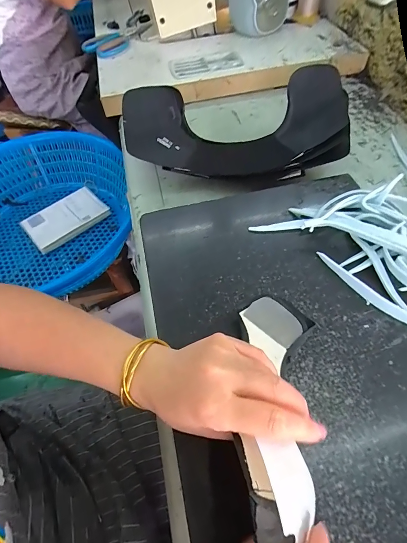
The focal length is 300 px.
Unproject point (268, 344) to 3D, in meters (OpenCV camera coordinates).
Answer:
(0.060, 0.067, 0.275)

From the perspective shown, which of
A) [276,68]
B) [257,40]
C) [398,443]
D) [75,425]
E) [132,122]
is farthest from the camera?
[257,40]

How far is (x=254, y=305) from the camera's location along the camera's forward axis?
29.6 cm

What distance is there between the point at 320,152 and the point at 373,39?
41.2 centimetres

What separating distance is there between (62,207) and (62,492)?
721 mm

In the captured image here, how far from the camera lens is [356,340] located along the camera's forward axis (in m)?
0.288

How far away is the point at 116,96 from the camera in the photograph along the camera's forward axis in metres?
0.566

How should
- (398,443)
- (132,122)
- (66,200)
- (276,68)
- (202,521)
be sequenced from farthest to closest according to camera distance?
(66,200) → (276,68) → (132,122) → (398,443) → (202,521)

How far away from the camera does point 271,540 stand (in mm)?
171

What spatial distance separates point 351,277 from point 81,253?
65.1cm

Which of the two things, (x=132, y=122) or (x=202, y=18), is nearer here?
(x=132, y=122)

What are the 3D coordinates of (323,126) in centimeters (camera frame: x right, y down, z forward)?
(16.8, -20.4, 41.9)

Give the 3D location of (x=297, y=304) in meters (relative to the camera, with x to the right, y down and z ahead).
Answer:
(0.098, 0.035, 0.311)

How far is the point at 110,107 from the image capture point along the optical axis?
585mm

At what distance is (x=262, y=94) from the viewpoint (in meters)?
0.623

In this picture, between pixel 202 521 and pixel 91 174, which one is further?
pixel 91 174

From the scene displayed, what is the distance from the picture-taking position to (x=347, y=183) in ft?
1.374

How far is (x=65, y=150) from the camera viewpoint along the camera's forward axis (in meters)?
0.885

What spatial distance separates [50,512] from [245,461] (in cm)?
21.9

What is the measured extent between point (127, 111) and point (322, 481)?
0.465m

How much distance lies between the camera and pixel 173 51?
68.9 centimetres

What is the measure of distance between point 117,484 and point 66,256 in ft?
1.922

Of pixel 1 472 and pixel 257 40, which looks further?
pixel 257 40
